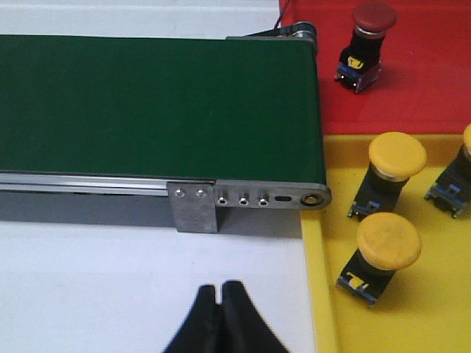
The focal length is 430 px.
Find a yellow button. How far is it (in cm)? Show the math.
Pixel: (390, 245)
Edge pixels: (357, 241), (420, 241)
Apparent size = 420 − 357 = 63 px
Real size ≈ 3.7 cm
Distance = focal length × real size ÷ apparent size = 430 × 3.7 ÷ 63 = 25.3 cm
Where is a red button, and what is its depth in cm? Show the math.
Pixel: (374, 17)
Edge pixels: (353, 16), (396, 16)
Apparent size = 396 − 353 = 43 px
Real size ≈ 3.6 cm
Distance = focal length × real size ÷ apparent size = 430 × 3.6 ÷ 43 = 36.0 cm
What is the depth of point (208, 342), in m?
0.083
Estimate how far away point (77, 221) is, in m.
0.366
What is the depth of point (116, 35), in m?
0.495
